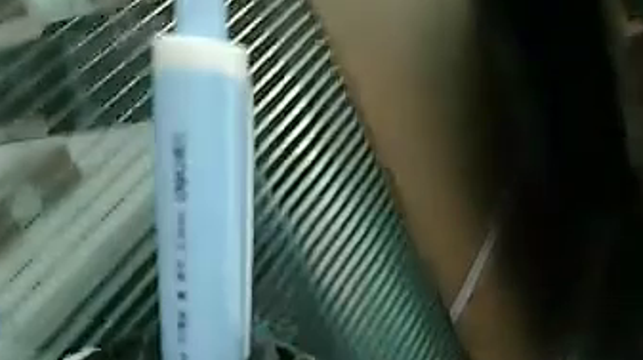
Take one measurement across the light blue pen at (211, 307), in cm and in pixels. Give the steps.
Actual size ~ 1.4 cm
Edge pixels: (160, 309), (250, 306)
Apparent size = sqrt((250 - 160)**2 + (309 - 306)**2) = 90 px
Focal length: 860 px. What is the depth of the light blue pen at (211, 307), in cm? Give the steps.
Depth = focal length * actual size / apparent size = 860 * 1.4 / 90 = 13.4 cm
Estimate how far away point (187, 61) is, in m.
0.122
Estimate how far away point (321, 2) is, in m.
1.247
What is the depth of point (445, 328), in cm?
146.5
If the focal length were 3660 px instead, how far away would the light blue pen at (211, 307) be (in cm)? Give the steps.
Depth = focal length * actual size / apparent size = 3660 * 1.4 / 90 = 56.9 cm
